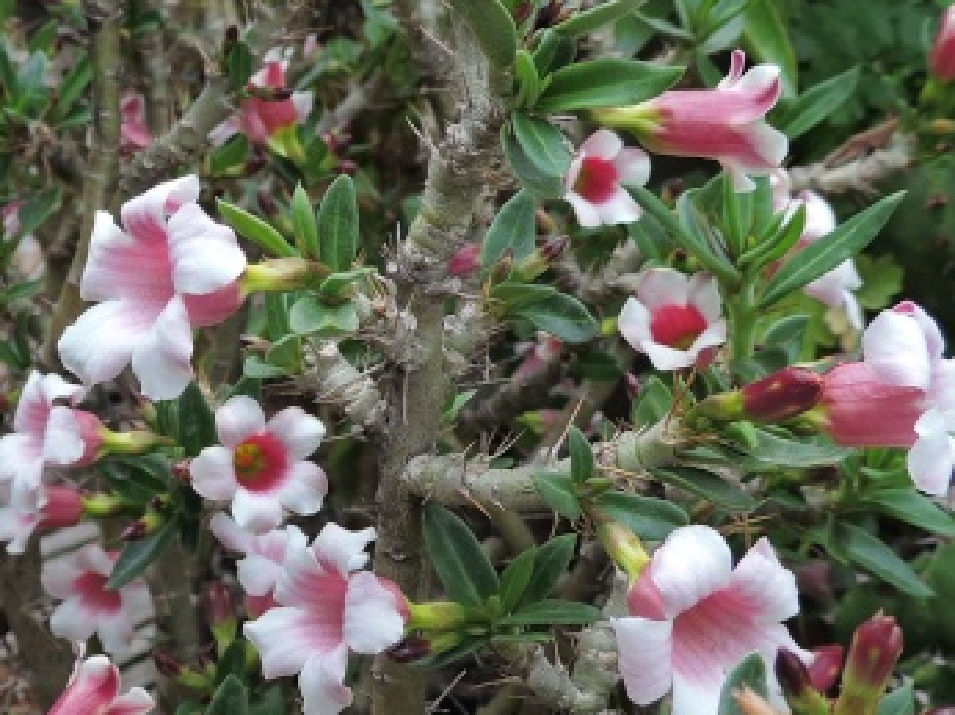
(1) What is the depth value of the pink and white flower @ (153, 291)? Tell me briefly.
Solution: Close to 39.1cm.
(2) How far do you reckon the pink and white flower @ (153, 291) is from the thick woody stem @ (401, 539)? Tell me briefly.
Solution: Just about 7.2cm.
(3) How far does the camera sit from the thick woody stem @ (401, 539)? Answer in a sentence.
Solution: I'd say 40.6cm.
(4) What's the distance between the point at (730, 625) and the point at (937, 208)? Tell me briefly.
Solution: Roughly 37.7cm in a straight line.
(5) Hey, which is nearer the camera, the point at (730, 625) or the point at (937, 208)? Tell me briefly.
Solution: The point at (730, 625).
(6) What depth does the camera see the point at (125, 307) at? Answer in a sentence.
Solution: It's roughly 38.9cm from the lens.
